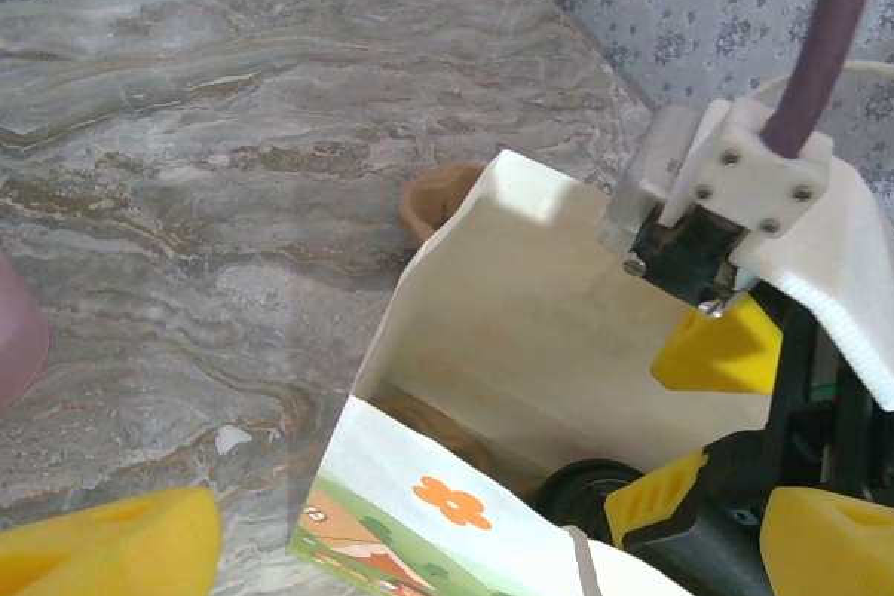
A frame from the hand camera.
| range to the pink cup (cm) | 33.4 |
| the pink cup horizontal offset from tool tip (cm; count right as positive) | -27.0 |
